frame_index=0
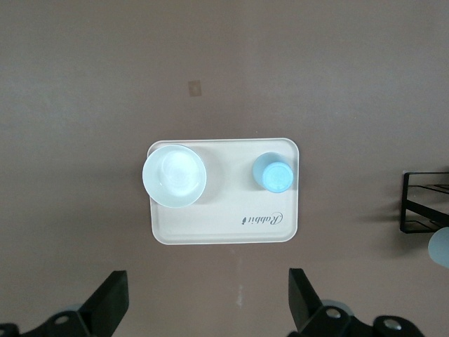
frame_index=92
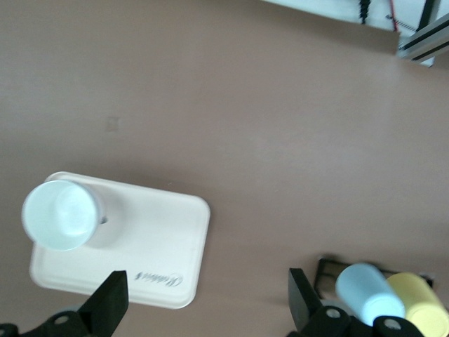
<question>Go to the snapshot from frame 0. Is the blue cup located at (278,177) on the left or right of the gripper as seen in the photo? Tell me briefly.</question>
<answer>Going by the photo, right.</answer>
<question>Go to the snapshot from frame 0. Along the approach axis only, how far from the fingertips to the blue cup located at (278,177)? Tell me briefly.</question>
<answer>The blue cup located at (278,177) is 296 millimetres ahead.</answer>
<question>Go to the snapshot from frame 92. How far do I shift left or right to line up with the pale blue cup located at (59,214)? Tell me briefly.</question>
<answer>About 295 millimetres to the left.</answer>
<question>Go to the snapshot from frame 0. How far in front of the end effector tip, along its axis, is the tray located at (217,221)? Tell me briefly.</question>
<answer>Estimated 410 millimetres.</answer>
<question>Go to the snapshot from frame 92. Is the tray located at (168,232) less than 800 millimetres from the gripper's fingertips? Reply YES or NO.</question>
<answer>YES.</answer>
